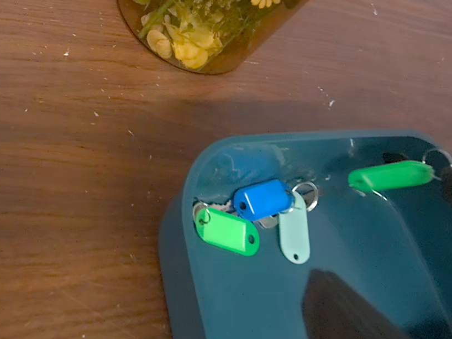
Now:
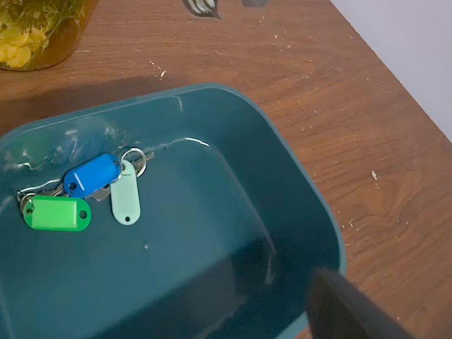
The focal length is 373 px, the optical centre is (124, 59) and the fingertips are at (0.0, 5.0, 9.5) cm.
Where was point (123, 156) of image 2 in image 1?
[296, 187]
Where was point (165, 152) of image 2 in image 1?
[334, 193]
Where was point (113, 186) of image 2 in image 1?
[282, 216]
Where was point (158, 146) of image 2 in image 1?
[328, 184]
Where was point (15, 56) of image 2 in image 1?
[195, 57]
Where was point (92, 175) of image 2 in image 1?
[263, 199]
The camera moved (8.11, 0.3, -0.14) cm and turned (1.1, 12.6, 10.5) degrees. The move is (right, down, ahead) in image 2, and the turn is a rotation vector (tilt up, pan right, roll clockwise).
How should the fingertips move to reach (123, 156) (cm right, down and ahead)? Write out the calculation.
Match in image 1: (296, 187)
Lens distortion: small
Without the rotation = (296, 187) rotated by (-1.1, -12.6, -10.5) degrees = (224, 161)
Shift in x = 224 − 123 = 101 px
Pixels from centre = 224 − 124 = 100 px
Depth = (focal length × move right − pixels from centre × move ahead) ÷ shift = (373 × 8.11 − 100 × (-0.14)) ÷ 101 = (3025.03 − (-14)) ÷ 101 = 3039.03 ÷ 101 = 30.1 cm
Right of the camera ≈ -0.1 cm
Down from the camera ≈ 7.3 cm
Offset = (right, down, depth) − fingertips = (-0.1, 7.3, 30.1) − (0.0, 5.0, 9.5) = (-0.1, 2.3, 20.6) cm
Between the fingers? no
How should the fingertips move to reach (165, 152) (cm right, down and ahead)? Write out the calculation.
Match in image 1: (334, 193)
Lens distortion: small
Without the rotation = (334, 193) rotated by (-1.1, -12.6, -10.5) degrees = (257, 158)
Shift in x = 257 − 165 = 92 px
Pixels from centre = 257 − 124 = 133 px
Depth = (focal length × move right − pixels from centre × move ahead) ÷ shift = (373 × 8.11 − 133 × (-0.14)) ÷ 92 = (3025.03 − (-18.62)) ÷ 92 = 3043.65 ÷ 92 = 33.1 cm
Right of the camera ≈ 3.6 cm
Down from the camera ≈ 7.8 cm
Offset = (right, down, depth) − fingertips = (3.6, 7.8, 33.1) − (0.0, 5.0, 9.5) = (3.6, 2.8, 23.6) cm
Between the fingers? no
